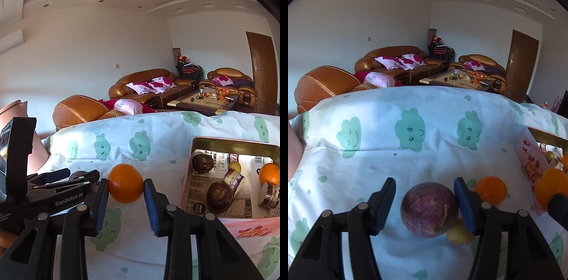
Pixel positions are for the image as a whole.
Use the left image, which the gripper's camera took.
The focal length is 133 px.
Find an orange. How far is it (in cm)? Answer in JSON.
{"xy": [125, 183], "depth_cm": 11.3}
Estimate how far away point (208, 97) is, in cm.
146.3
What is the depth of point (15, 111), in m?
0.26
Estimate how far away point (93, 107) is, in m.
1.16
